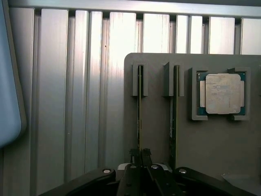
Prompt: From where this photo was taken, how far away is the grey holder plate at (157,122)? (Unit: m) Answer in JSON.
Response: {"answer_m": 0.183}

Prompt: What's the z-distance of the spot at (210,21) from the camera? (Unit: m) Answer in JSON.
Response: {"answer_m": 0.192}

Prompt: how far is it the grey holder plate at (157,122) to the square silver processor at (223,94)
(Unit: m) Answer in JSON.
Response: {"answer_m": 0.076}

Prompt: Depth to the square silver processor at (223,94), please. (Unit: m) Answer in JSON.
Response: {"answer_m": 0.171}

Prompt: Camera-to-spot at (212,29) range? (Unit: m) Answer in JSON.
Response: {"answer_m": 0.192}

